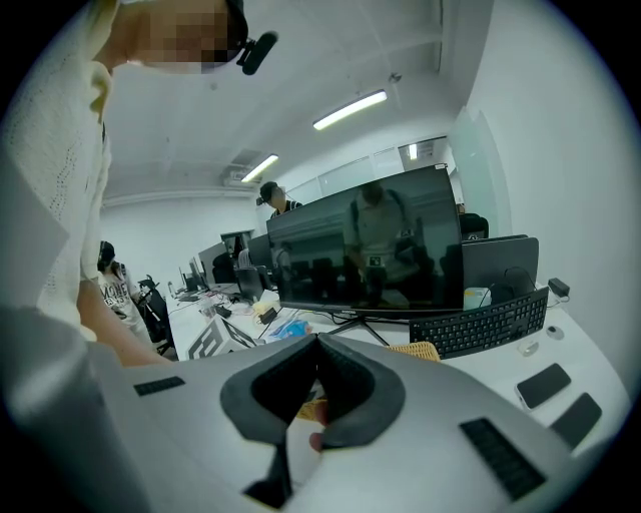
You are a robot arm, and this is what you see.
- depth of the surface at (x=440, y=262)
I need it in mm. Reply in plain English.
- Relative to the camera, the surface at (x=440, y=262) sits at a depth of 298 mm.
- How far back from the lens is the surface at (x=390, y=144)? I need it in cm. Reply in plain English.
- The surface at (x=390, y=144) has a depth from the camera of 206.5 cm.
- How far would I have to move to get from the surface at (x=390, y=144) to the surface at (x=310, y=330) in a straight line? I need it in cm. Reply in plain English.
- From the surface at (x=390, y=144) to the surface at (x=310, y=330) it is 292.6 cm.
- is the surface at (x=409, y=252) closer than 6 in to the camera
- no
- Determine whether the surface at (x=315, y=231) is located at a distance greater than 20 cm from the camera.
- yes
